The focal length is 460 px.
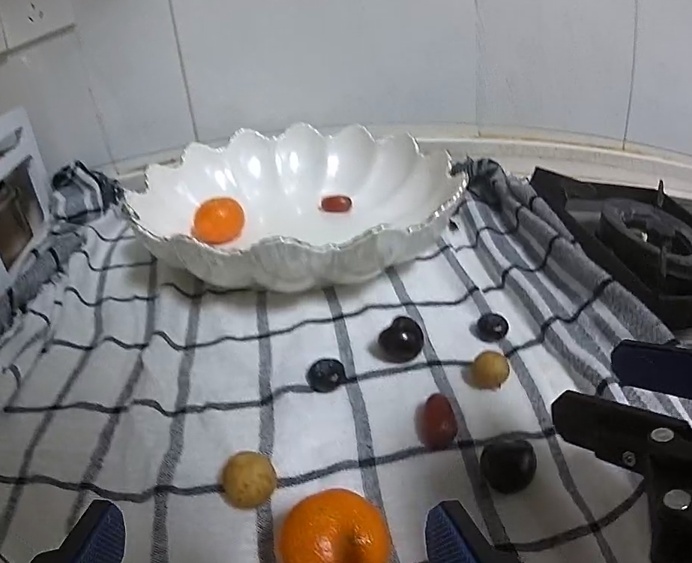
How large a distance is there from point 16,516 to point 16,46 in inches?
19.55

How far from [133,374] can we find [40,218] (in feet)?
0.999

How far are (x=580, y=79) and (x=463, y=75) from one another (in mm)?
178

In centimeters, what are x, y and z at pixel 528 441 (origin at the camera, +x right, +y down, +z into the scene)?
(10.4, 8.2, 23.1)

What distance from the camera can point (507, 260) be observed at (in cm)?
35.9

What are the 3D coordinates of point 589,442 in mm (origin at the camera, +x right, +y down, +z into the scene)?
(82, 47, 130)

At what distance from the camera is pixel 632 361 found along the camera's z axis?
0.160 meters

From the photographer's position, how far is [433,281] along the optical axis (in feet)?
1.183

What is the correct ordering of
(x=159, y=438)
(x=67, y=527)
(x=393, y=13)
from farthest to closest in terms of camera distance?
(x=393, y=13)
(x=159, y=438)
(x=67, y=527)

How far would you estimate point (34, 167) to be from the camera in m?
0.426

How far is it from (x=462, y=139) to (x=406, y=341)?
14.51 inches

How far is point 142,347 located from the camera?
0.297m

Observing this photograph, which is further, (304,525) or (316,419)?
(316,419)

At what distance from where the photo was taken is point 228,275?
29.9 centimetres

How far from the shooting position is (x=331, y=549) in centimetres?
14.8

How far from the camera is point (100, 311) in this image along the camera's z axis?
33.9 cm

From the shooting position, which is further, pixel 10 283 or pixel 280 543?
pixel 10 283
